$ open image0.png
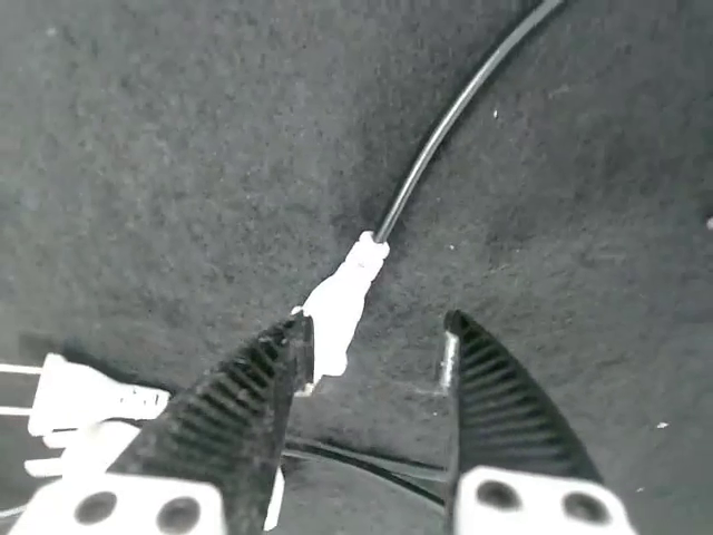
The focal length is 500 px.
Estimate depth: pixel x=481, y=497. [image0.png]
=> 0.075 m or so.
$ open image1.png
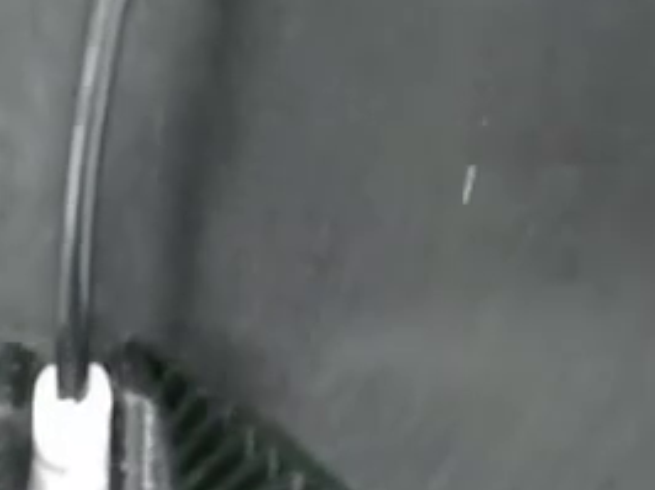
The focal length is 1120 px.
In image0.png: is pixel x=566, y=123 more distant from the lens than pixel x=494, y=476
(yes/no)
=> yes
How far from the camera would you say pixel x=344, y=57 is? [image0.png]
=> That's 0.116 m.
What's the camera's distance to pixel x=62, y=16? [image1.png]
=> The camera is 0.109 m from pixel x=62, y=16.
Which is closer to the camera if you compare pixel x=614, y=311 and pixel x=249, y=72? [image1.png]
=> Pixel x=249, y=72 is closer.
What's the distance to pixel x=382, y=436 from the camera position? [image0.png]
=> Maybe 0.184 m.
